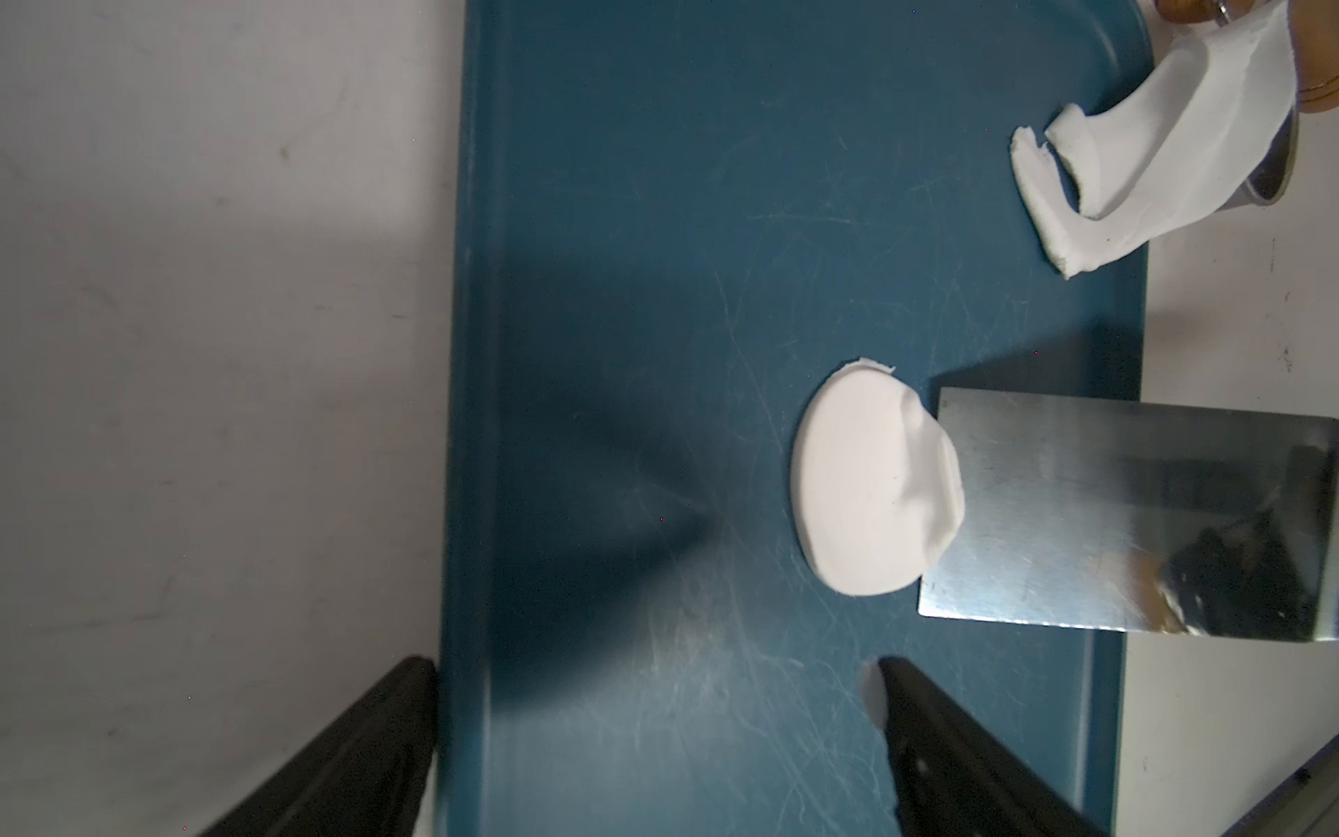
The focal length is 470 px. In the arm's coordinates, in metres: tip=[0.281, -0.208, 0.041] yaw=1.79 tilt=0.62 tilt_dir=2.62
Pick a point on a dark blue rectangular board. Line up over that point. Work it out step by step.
Dark blue rectangular board: at (741, 207)
Going straight down, the gripper lands at: (621, 627)
Offset right in the picture ≈ 0.034 m
Offset up in the picture ≈ 0.100 m
Picture right, in the arm's axes = (cos(yaw), sin(yaw)) = (cos(1.79), sin(1.79)) = (-0.217, 0.976)
Picture up, in the arm's axes = (-sin(yaw), cos(yaw)) = (-0.976, -0.217)
Move = offset right × picture right + offset up × picture up = 0.034 × (-0.217, 0.976) + 0.100 × (-0.976, -0.217) = (-0.105, 0.011) m
New position = tip + move = (0.281, -0.208) + (-0.105, 0.011) = (0.176, -0.197) m
Length of the move = √((-0.105)² + 0.011²) = 0.106 m
Lined up already (within 0.02 m)? 0.106 ≥ 0.02, so no
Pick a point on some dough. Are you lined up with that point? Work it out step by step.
Dough: at (876, 480)
Going straight down, the gripper lands at: (621, 627)
Offset right in the picture ≈ 0.080 m
Offset up in the picture ≈ 0.028 m
Picture right, in the arm's axes = (cos(yaw), sin(yaw)) = (cos(1.79), sin(1.79)) = (-0.217, 0.976)
Picture up, in the arm's axes = (-sin(yaw), cos(yaw)) = (-0.976, -0.217)
Move = offset right × picture right + offset up × picture up = 0.080 × (-0.217, 0.976) + 0.028 × (-0.976, -0.217) = (-0.045, 0.072) m
New position = tip + move = (0.281, -0.208) + (-0.045, 0.072) = (0.236, -0.136) m
Length of the move = √((-0.045)² + 0.072²) = 0.085 m
Lined up (within 0.02 m)? 0.085 ≥ 0.02, so no
